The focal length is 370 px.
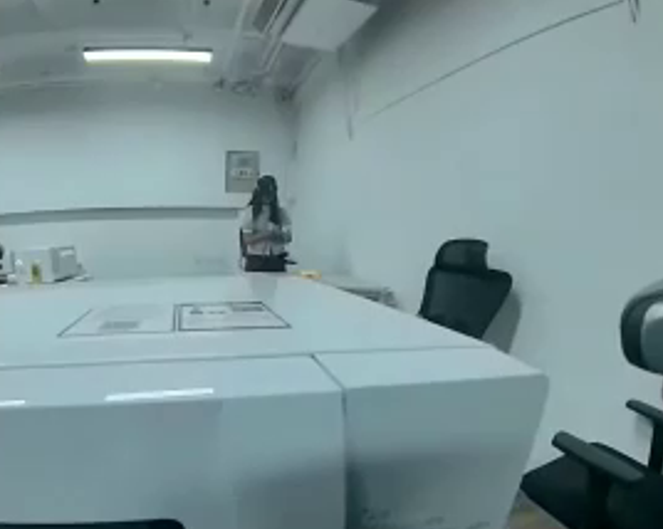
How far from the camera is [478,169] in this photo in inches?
85.33

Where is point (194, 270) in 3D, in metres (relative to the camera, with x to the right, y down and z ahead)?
(-1.840, 0.036, 4.890)

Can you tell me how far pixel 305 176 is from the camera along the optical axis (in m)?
4.836

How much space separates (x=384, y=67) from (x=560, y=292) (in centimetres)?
230.5

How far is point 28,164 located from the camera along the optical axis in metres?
3.811

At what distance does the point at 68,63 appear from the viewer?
359.6 cm

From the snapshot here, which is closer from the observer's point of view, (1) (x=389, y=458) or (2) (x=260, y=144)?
(1) (x=389, y=458)

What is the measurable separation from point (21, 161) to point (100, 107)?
3.947 feet

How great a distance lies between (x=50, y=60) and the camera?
3453mm

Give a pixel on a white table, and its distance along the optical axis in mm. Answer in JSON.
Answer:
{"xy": [441, 438], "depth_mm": 102}

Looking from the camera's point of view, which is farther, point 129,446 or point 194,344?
point 194,344

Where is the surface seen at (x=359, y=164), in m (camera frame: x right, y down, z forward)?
(0.264, -0.905, 3.503)

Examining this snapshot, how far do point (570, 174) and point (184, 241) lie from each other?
4361 millimetres

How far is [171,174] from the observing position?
4.620 metres

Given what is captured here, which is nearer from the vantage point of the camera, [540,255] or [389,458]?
[389,458]

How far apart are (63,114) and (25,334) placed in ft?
17.535

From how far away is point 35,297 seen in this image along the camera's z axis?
0.154m

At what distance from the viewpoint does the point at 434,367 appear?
0.113 m
